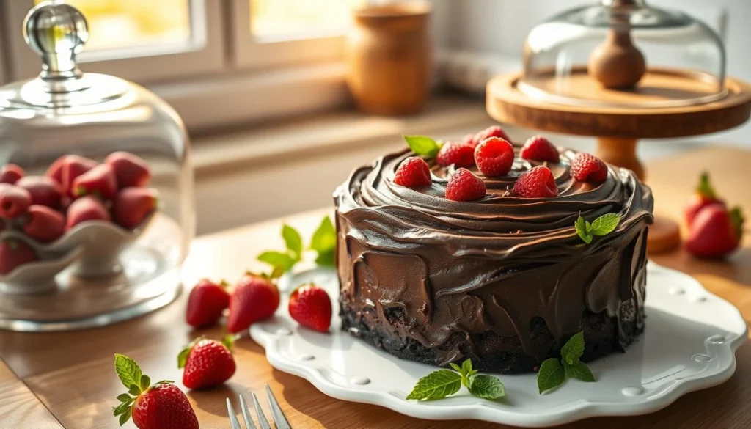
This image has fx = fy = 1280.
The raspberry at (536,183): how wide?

23 mm.

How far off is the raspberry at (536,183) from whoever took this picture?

701 mm.

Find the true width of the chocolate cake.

165 mm.

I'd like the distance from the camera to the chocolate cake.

670 mm.

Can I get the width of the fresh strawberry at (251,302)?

27 mm.

